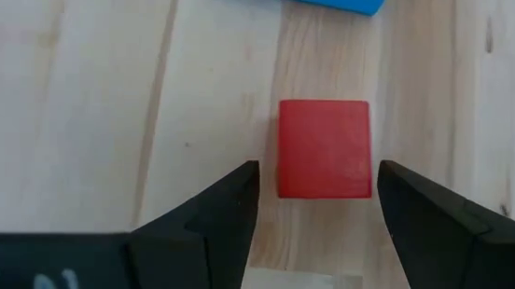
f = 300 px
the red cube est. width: 0.029 meters
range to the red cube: 0.094 meters
